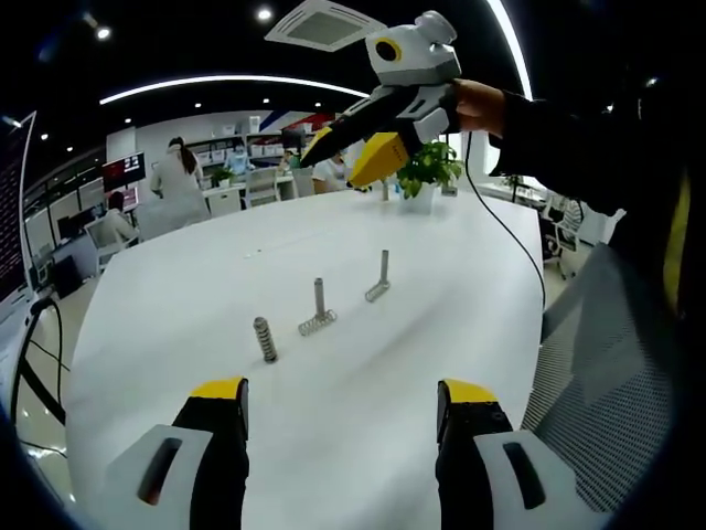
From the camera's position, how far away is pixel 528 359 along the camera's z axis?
0.708ft

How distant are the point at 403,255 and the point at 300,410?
0.393m

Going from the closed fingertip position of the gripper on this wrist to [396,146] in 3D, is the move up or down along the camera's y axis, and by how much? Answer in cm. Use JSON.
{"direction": "up", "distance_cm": 14.8}

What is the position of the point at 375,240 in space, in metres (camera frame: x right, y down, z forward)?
(0.071, -0.090, 0.590)

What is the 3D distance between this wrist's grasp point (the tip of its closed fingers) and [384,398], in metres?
0.109

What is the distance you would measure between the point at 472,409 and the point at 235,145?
589.8 centimetres

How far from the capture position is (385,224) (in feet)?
2.382

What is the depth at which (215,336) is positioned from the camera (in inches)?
10.80

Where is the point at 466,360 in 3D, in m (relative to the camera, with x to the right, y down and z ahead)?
(0.137, 0.099, 0.233)

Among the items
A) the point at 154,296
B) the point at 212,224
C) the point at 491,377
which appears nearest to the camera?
the point at 491,377

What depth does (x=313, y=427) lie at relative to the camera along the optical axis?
17.2 cm

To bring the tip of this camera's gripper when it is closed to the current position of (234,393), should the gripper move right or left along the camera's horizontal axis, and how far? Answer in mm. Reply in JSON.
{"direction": "left", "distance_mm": 55}

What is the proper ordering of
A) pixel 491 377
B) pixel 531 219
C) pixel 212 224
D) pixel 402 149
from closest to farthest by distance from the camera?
1. pixel 402 149
2. pixel 491 377
3. pixel 212 224
4. pixel 531 219

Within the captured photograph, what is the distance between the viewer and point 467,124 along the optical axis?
0.190m

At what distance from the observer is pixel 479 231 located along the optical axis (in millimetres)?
687

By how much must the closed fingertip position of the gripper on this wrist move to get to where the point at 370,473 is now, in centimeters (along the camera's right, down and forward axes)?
(1.4, 9.6, 1.8)

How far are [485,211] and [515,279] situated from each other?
788 mm

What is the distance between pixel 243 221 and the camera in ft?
2.756

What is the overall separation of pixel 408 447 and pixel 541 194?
368.6 centimetres

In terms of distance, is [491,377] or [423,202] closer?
[491,377]

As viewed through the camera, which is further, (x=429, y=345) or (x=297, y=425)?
(x=429, y=345)

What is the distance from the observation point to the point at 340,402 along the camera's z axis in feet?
0.649

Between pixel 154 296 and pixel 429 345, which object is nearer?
pixel 429 345

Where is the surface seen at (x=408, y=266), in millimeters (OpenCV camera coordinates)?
(121, -17, 451)

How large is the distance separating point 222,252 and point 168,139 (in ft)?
18.169

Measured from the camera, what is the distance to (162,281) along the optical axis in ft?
1.354

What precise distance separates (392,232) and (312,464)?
1.974 feet
